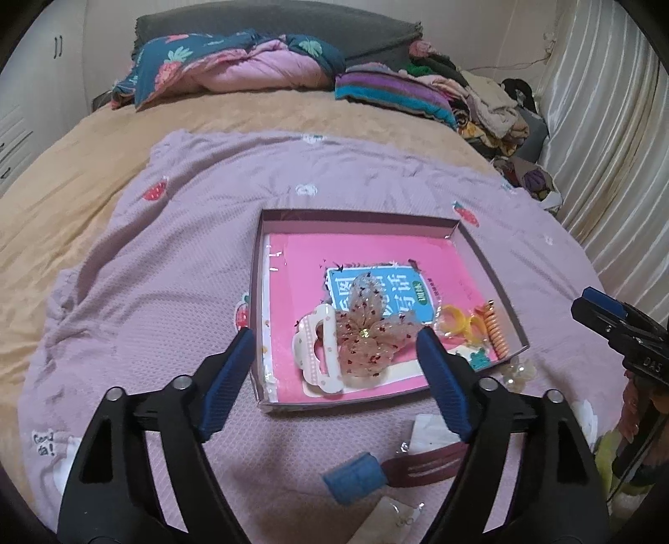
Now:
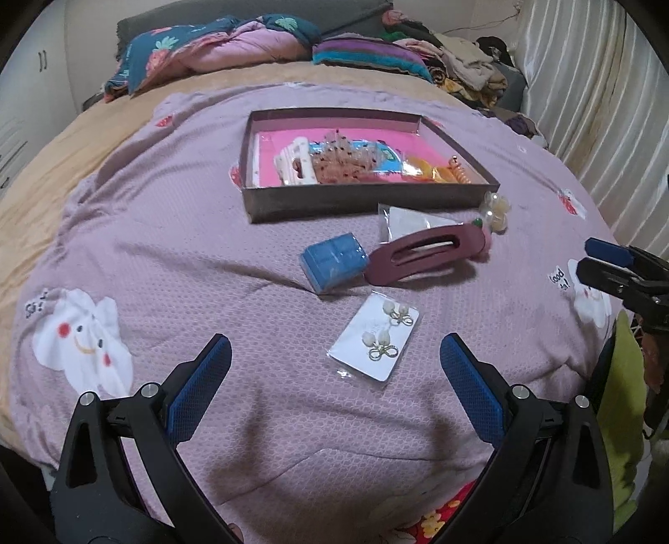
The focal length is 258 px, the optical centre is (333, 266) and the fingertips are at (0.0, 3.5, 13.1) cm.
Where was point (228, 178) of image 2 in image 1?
[233, 327]
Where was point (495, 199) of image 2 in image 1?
[521, 371]
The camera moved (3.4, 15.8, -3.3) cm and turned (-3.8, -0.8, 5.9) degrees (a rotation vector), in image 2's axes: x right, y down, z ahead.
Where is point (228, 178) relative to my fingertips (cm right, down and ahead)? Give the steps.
Same point in image 1: (233, 327)
Lens distortion: too large to triangulate
Depth ≈ 26.7 cm
Right of the camera ≈ -12.0 cm
Down from the camera ≈ -10.2 cm
From the fingertips = (right, down, depth) - fingertips = (-12.0, -10.2, 26.7) - (0.0, 3.5, 13.1) = (-12.0, -13.7, 13.6) cm
Between the fingers? no
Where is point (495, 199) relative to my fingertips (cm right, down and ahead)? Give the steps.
Same point in image 1: (521, 371)
Lens distortion: too large to triangulate
Depth ≈ 24.7 cm
Right of the camera ≈ 18.6 cm
Down from the camera ≈ -7.8 cm
From the fingertips = (right, down, depth) - fingertips = (18.6, -7.8, 24.7) - (0.0, 3.5, 13.1) = (18.6, -11.3, 11.6) cm
Between the fingers? no
